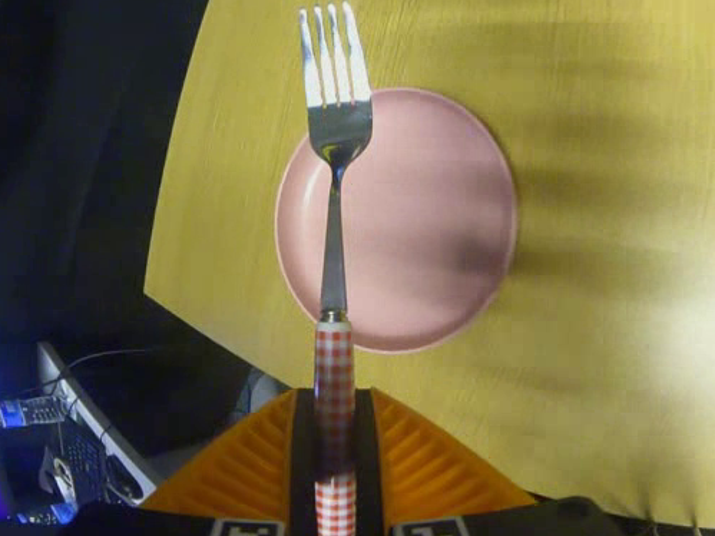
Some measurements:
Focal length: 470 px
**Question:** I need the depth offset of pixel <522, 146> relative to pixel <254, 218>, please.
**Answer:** Around -6.8in.

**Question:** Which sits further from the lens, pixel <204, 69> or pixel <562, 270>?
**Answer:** Pixel <204, 69>.

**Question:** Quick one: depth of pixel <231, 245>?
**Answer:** Around 20.0in.

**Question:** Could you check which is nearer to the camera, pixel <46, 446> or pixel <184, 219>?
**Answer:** Pixel <184, 219>.

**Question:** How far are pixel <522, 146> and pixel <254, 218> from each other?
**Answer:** Around 11.4in.

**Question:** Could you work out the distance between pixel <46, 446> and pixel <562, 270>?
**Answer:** Around 50.0in.

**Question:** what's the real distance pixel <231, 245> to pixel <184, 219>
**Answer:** Around 4.2in.

